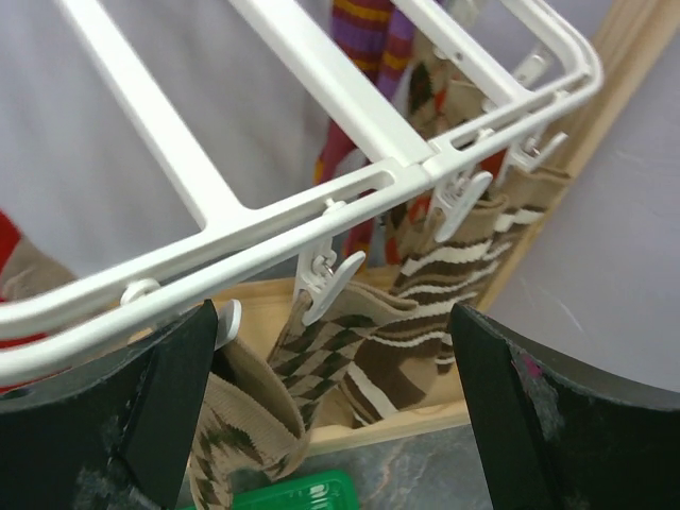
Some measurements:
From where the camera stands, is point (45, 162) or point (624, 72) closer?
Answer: point (624, 72)
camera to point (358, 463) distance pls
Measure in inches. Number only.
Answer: 19.7
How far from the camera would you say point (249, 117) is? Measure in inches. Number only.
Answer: 22.0
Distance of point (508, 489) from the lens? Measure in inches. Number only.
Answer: 4.0
